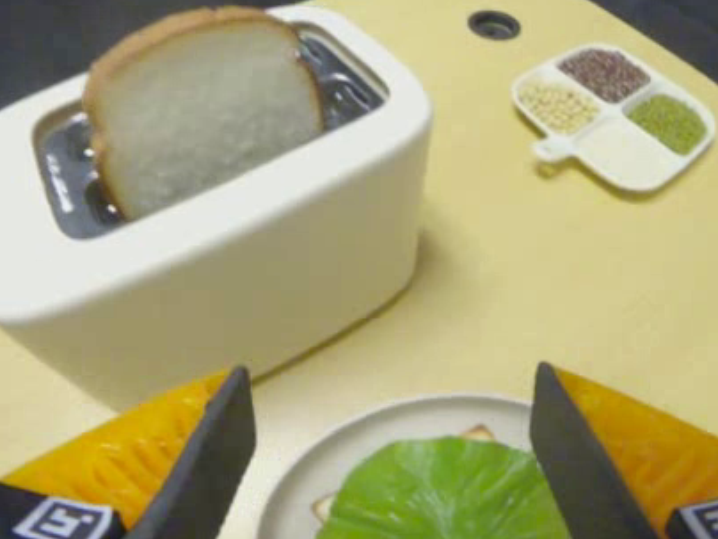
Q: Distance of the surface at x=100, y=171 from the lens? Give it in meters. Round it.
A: approximately 0.21 m
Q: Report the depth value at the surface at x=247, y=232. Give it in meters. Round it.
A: approximately 0.21 m
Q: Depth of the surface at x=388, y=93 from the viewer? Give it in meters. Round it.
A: approximately 0.24 m
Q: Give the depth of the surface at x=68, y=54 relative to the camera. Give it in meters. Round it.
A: approximately 0.64 m
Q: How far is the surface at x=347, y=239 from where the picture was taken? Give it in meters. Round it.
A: approximately 0.26 m
